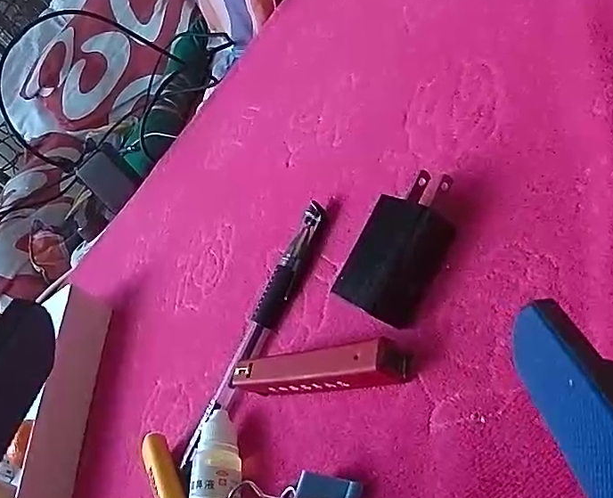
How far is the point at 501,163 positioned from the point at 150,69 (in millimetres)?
747

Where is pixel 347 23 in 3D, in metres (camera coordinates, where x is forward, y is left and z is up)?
(0.342, -0.028, 0.148)

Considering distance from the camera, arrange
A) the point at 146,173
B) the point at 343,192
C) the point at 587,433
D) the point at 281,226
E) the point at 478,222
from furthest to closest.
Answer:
the point at 146,173
the point at 281,226
the point at 343,192
the point at 478,222
the point at 587,433

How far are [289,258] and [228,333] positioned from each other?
0.189 feet

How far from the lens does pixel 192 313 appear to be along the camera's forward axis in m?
0.322

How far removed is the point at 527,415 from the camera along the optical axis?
144 mm

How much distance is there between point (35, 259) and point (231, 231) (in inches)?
15.13

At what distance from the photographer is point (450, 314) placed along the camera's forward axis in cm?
18.3

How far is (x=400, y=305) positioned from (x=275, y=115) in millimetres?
212

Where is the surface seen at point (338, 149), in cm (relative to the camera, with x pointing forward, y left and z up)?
(28.3, -1.7, 5.2)

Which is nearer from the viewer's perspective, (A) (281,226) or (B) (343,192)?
(B) (343,192)

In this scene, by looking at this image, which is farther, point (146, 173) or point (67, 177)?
point (67, 177)

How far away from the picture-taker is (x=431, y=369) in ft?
0.585

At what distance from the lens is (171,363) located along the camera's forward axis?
314 millimetres

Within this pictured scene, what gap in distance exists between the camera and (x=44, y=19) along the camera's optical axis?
0.912 metres

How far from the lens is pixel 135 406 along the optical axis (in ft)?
1.047

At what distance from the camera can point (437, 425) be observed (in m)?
0.166

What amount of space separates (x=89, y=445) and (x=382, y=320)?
0.840 feet

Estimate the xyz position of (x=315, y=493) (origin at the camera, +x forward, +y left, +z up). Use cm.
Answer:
(17.4, -0.4, -8.4)

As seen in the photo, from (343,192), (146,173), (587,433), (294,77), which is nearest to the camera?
(587,433)

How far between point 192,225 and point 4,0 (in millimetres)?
900

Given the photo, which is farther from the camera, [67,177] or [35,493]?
[67,177]

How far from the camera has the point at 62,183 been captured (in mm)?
728
